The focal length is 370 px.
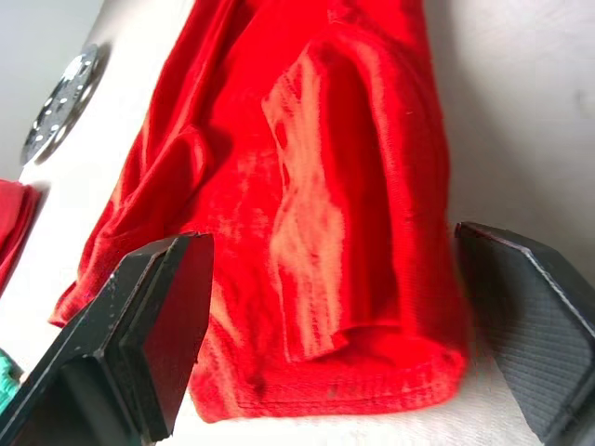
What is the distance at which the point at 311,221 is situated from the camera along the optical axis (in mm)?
111

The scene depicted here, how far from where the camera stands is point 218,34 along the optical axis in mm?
264

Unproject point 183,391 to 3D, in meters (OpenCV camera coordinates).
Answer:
(-0.024, 0.035, 0.074)

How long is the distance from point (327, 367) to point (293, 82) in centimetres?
10.1

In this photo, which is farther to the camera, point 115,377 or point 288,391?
point 288,391

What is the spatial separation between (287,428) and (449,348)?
7.0 cm

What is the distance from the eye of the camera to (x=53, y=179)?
45.9cm

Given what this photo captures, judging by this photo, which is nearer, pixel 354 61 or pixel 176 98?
pixel 354 61

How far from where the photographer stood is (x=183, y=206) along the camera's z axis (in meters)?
0.213

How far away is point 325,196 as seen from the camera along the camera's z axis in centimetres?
10.6

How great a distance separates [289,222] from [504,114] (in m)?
0.075

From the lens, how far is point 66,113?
506 mm

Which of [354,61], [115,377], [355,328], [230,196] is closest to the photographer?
[115,377]

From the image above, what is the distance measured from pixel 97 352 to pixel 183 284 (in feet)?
0.073

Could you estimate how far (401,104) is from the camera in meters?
0.102

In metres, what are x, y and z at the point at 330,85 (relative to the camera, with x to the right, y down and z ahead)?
(0.010, -0.043, 0.117)

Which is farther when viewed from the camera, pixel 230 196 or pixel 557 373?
pixel 230 196

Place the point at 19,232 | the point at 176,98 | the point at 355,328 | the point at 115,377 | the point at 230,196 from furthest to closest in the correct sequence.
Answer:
the point at 19,232
the point at 176,98
the point at 230,196
the point at 355,328
the point at 115,377

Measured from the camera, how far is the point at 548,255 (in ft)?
0.226

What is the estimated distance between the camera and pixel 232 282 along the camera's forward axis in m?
0.151

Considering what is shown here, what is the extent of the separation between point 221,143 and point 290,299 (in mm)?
131

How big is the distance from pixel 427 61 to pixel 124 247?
174 millimetres

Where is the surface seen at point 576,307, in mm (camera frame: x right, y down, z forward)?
(46, 14, 59)
